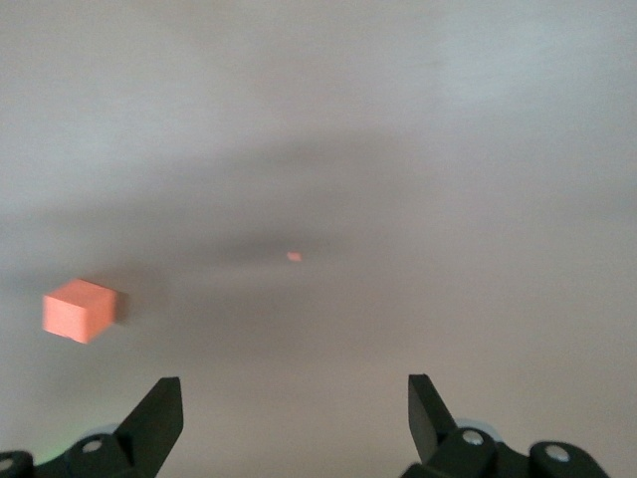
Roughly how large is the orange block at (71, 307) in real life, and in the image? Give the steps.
Actual size ≈ 10.1 cm
Opposite edges: (43, 298), (112, 321)
Size in pixels = √((112 - 43)² + (321 - 298)²) = 73 px
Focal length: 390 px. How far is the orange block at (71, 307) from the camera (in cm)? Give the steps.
Distance = focal length · actual size / size in pixels = 390 · 10.1 / 73 = 54.0 cm
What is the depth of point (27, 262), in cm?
60.4
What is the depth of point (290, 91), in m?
0.448
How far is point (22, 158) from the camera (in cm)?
54.4
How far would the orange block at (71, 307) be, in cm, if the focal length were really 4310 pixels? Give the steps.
Distance = focal length · actual size / size in pixels = 4310 · 10.1 / 73 = 596.3 cm
